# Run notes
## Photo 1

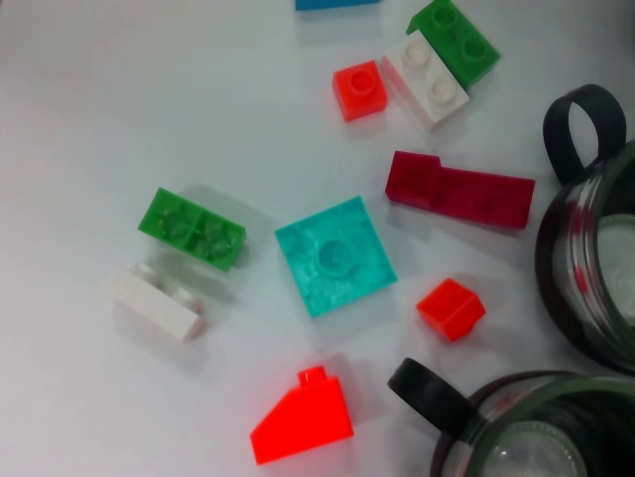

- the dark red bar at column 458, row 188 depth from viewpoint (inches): 8.0
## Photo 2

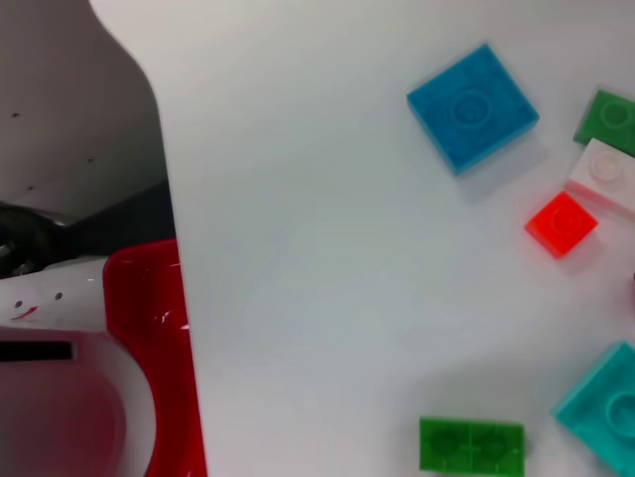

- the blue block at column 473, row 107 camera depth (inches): 8.1
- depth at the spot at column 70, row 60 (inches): 24.7
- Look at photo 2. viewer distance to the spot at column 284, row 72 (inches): 8.9
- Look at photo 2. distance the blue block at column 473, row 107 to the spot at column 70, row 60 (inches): 21.4
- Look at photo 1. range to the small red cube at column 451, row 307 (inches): 7.6
